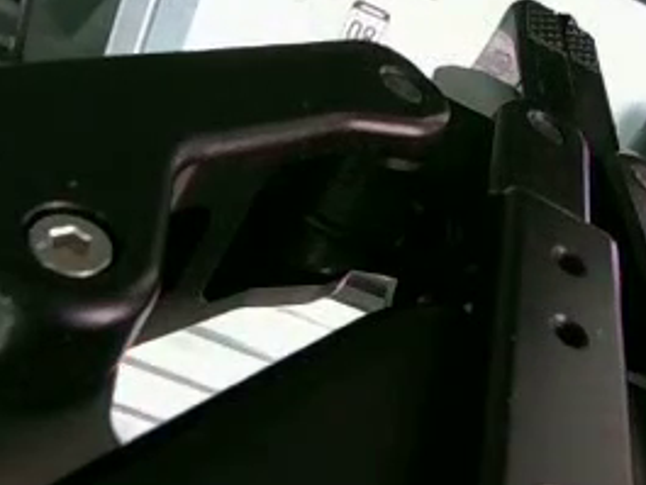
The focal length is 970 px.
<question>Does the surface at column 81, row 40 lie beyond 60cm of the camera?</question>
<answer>no</answer>
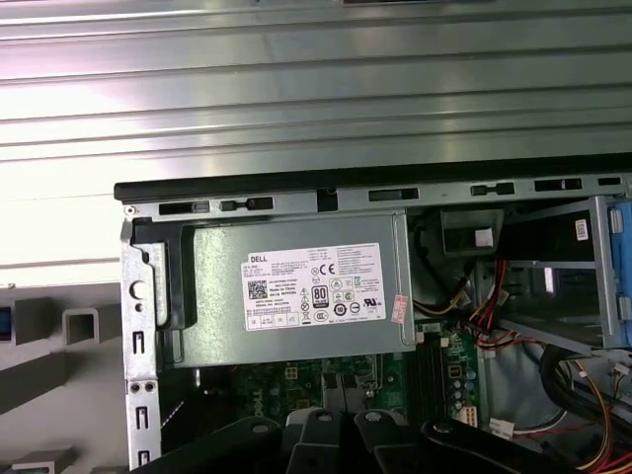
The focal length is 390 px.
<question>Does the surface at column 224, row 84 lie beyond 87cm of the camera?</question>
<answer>no</answer>
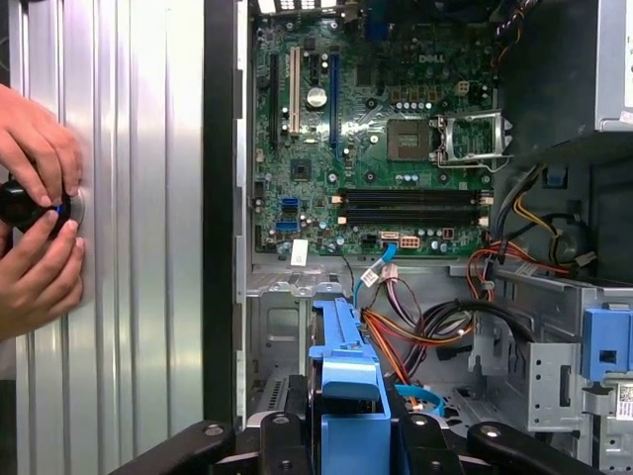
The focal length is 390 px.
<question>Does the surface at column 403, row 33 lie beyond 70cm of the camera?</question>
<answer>no</answer>
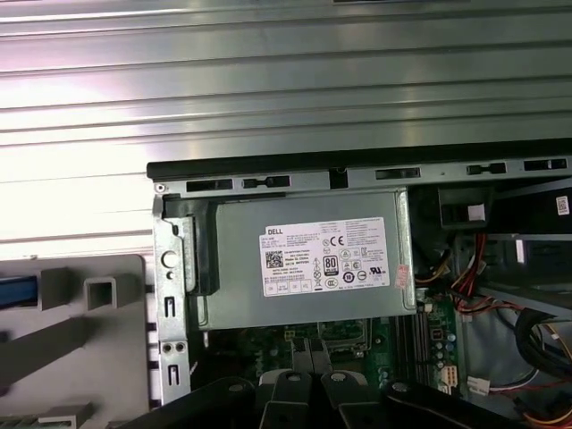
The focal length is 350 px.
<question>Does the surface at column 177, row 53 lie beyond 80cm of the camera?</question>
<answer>no</answer>
